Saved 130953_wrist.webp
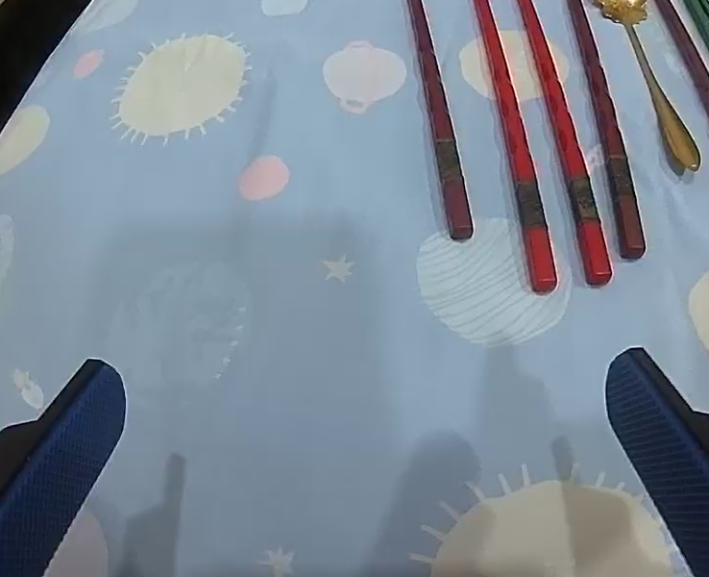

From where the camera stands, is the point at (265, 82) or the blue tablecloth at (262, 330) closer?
The blue tablecloth at (262, 330)
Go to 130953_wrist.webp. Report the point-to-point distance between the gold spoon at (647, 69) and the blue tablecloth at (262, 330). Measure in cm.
18.8 cm
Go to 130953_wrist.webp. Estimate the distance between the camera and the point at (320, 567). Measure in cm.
14.4 cm
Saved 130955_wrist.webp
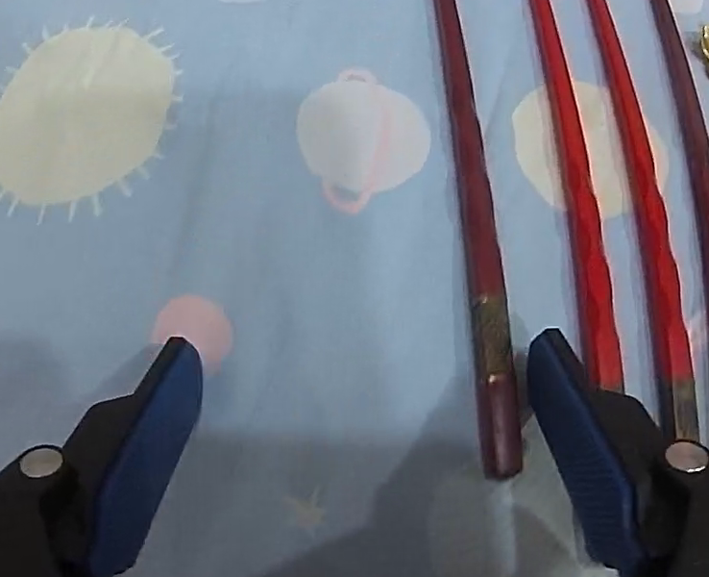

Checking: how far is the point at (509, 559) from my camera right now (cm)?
11.1 cm
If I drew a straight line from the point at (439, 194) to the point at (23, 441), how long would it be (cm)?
11.5 cm
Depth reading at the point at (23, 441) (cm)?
11.7 cm
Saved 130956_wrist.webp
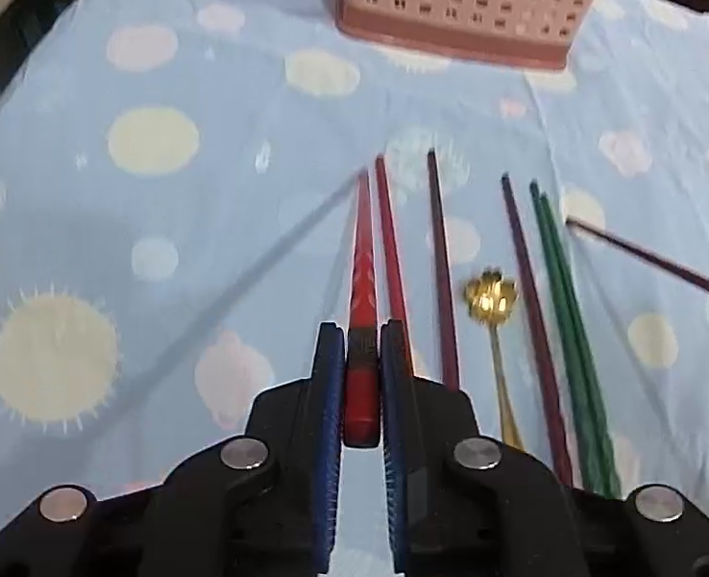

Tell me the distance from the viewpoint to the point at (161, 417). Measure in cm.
23.8 cm
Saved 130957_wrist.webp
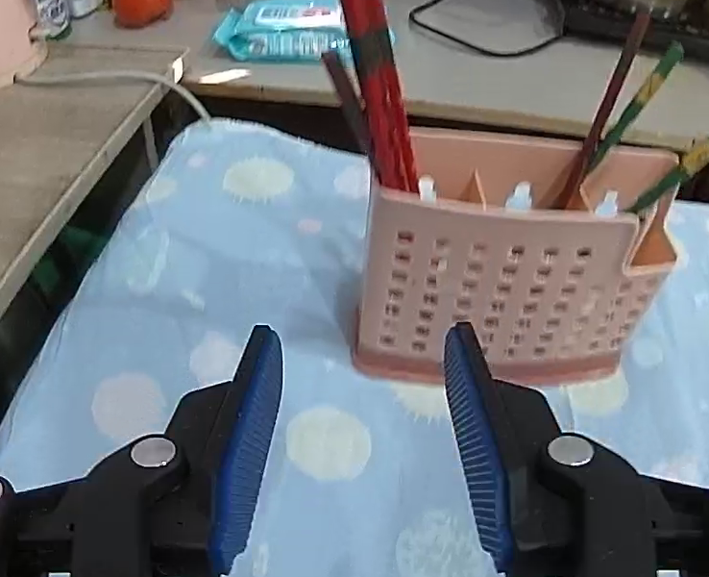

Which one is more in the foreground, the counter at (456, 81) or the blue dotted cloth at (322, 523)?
The blue dotted cloth
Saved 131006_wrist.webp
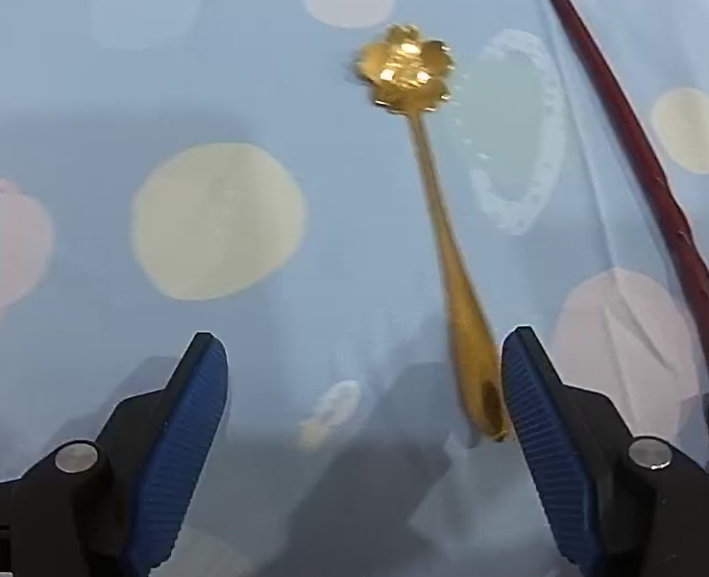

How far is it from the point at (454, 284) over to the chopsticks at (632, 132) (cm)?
8.0 cm
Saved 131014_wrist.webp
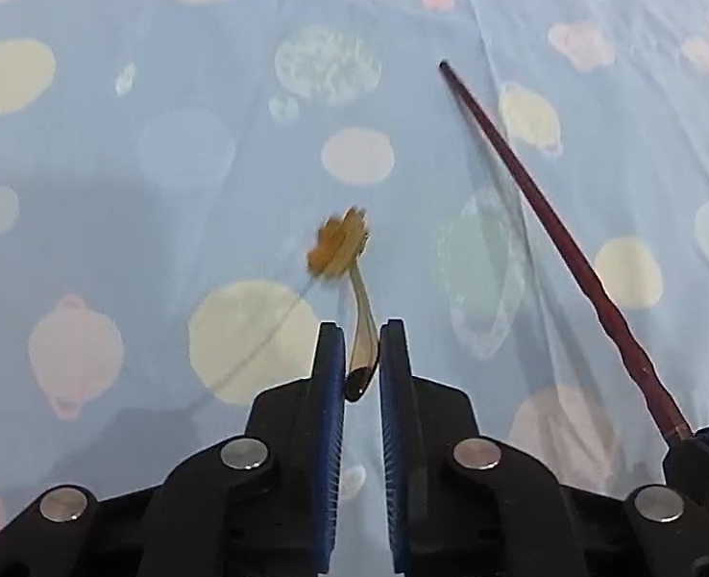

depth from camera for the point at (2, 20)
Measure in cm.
24.8 cm
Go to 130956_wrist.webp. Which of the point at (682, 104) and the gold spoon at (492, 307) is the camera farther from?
The point at (682, 104)
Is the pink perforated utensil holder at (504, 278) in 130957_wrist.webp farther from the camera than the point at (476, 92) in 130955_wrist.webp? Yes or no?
Yes
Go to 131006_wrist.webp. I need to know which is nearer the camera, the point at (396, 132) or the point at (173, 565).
The point at (173, 565)
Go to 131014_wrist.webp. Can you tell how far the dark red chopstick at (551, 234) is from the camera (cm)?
23.6 cm
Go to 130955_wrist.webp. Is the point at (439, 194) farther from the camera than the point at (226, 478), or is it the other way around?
The point at (439, 194)
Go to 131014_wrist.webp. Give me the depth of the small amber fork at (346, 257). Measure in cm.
22.0 cm
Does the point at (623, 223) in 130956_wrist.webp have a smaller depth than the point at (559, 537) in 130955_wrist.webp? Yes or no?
No
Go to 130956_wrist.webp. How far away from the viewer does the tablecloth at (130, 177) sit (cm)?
29.7 cm
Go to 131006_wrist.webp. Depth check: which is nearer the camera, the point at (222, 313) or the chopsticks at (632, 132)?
The point at (222, 313)
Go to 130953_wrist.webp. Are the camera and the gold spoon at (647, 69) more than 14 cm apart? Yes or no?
Yes
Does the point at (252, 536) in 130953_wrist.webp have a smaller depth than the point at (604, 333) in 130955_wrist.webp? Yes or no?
No
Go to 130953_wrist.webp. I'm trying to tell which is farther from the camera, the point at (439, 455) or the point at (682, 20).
The point at (682, 20)
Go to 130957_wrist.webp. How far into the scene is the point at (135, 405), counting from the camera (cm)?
34.1 cm
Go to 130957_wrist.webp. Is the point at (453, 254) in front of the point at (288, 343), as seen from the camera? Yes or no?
Yes
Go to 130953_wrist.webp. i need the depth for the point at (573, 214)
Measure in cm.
18.8 cm
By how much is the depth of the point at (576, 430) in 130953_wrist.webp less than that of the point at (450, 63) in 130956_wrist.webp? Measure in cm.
24.2 cm
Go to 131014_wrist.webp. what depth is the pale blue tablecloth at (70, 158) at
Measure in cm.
22.1 cm
